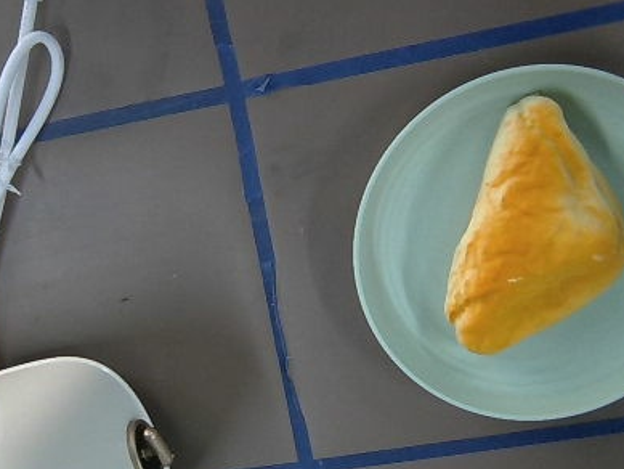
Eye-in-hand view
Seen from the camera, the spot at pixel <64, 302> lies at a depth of 46.1 cm.
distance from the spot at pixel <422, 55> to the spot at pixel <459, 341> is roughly 16.4 cm
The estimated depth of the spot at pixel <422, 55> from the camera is 42.5 cm.
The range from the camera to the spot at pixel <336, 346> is 46.0 cm.
